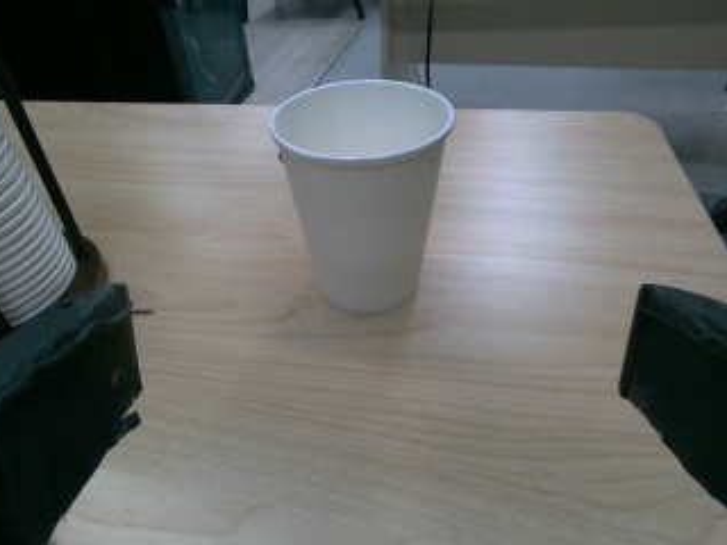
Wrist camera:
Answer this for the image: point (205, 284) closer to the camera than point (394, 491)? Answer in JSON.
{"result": false}
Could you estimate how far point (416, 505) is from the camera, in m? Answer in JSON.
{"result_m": 0.173}
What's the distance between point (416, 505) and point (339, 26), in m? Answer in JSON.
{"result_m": 3.121}
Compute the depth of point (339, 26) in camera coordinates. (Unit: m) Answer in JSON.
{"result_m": 2.888}
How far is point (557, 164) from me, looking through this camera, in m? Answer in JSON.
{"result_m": 0.341}
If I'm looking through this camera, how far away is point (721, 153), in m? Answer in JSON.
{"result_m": 1.615}
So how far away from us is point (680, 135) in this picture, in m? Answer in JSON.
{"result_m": 1.712}
